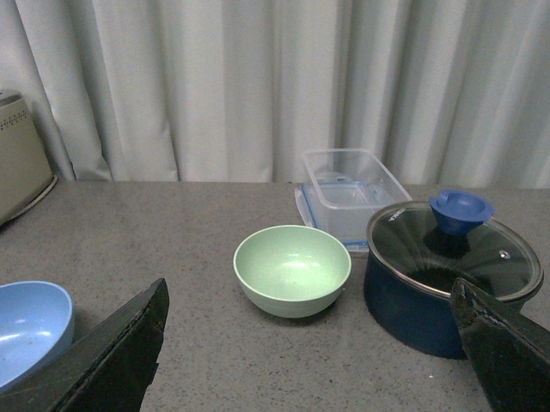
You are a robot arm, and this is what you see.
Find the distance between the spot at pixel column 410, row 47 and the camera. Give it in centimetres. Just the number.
60.3
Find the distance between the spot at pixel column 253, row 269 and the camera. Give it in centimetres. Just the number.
42.9
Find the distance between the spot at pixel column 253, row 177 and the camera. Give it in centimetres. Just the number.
71.1
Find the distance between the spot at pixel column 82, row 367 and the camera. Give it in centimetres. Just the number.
6.7
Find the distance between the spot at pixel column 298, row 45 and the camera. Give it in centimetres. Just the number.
57.5
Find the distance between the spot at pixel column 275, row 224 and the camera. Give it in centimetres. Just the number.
57.4
